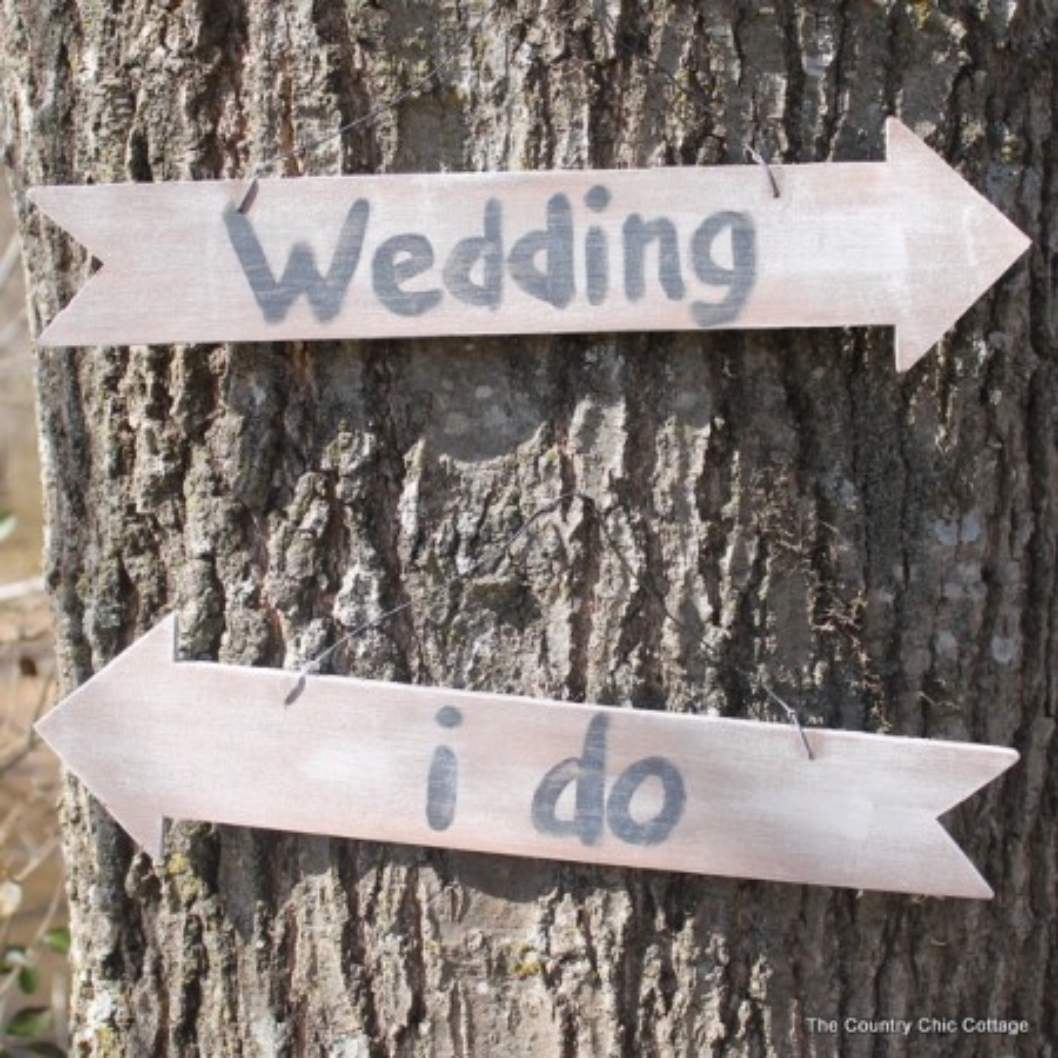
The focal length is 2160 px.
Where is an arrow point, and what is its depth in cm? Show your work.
Position in the image: (943, 243)
Endpoints: (913, 132), (943, 335)
Apparent size = √((943 - 913)² + (335 - 132)²) = 205 px
True size ≈ 8.2 cm
Depth = focal length · true size / apparent size = 2160 · 8.2 / 205 = 86.4 cm
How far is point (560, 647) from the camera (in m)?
0.89
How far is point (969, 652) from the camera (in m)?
0.92
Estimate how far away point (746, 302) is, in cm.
86.4
